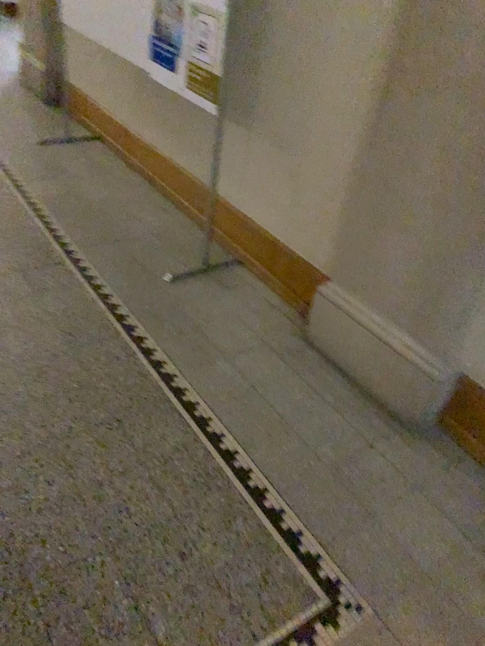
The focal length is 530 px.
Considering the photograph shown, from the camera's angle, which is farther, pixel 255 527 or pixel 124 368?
pixel 124 368

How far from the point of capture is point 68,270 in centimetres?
240

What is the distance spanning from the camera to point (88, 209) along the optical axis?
9.50 feet

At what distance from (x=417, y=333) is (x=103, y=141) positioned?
2.75 m

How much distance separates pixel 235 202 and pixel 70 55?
83.7 inches

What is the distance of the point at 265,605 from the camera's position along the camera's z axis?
1328 mm

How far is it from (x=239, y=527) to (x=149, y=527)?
0.25 m

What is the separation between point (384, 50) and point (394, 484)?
4.43ft

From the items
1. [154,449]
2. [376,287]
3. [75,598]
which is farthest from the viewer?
[376,287]

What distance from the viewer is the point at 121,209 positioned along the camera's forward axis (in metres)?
2.95

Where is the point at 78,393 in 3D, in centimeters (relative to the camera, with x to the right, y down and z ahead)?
(-55, 26, 181)

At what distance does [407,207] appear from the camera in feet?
5.57

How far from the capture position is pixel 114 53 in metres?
2.76

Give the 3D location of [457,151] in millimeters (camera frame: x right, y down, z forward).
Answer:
(608, -465, 1507)

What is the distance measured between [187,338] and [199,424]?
45 centimetres

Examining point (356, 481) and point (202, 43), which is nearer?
point (356, 481)

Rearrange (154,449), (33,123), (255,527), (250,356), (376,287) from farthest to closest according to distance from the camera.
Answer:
(33,123) > (250,356) > (376,287) > (154,449) > (255,527)

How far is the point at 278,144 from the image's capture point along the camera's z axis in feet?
7.54

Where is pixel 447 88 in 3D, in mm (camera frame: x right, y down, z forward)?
(571, -633, 1484)

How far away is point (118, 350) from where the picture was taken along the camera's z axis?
2.02 m

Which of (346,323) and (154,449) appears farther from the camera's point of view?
(346,323)

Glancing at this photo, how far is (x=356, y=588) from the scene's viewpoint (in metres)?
1.39

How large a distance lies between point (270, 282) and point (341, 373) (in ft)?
2.06
